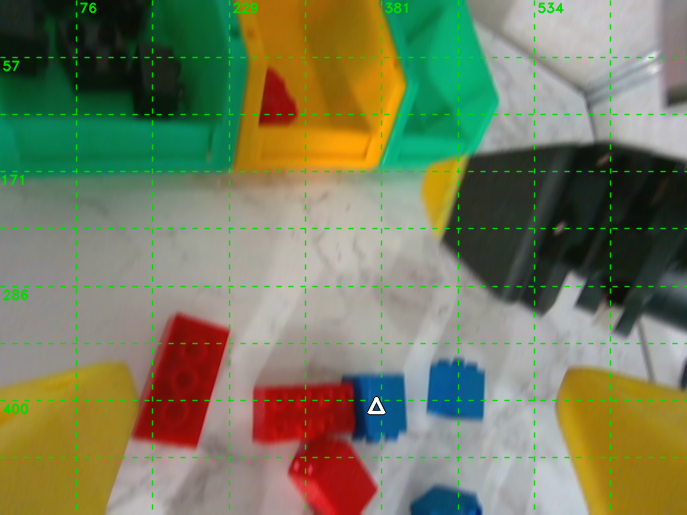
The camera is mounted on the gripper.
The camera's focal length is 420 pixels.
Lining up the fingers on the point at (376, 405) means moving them 2 cm right and 15 cm down.
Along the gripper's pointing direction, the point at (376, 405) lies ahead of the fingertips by 12 cm.
